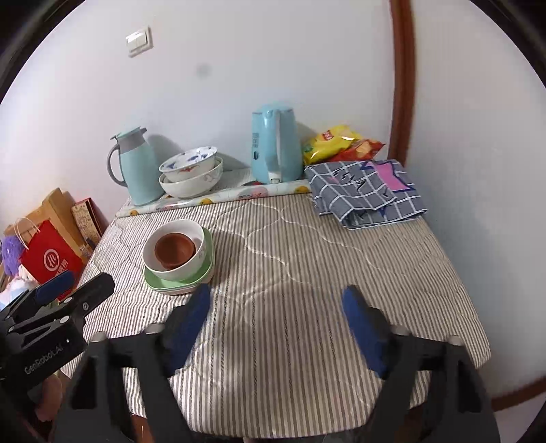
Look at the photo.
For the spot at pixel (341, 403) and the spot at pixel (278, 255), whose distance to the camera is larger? The spot at pixel (278, 255) sits farther back.
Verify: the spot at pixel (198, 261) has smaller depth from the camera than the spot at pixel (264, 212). yes
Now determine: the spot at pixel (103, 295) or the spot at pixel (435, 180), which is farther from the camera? My answer is the spot at pixel (435, 180).
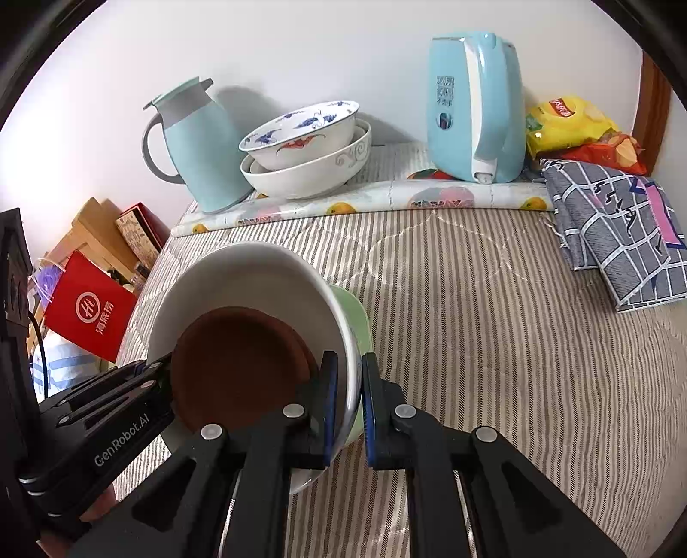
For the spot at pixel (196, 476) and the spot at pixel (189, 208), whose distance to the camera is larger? The spot at pixel (189, 208) sits farther back.
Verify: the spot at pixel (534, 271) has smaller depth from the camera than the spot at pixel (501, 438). no
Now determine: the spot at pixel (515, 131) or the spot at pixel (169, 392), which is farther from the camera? My answer is the spot at pixel (515, 131).
